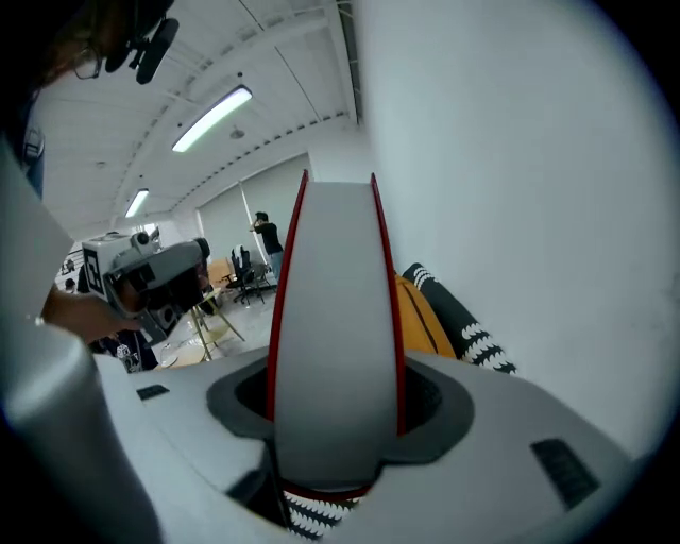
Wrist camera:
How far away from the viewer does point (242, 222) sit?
3.101 m
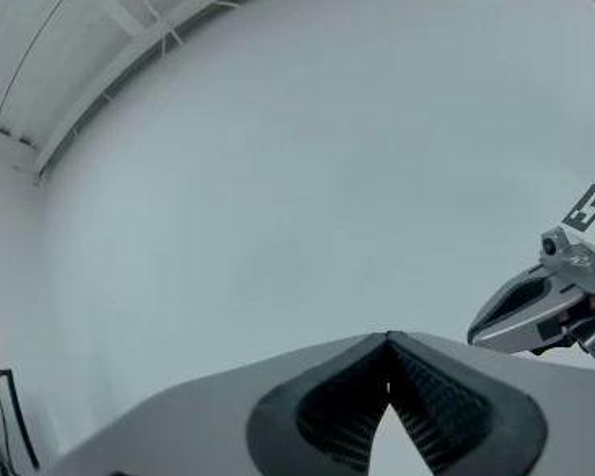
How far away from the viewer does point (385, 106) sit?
0.566 m
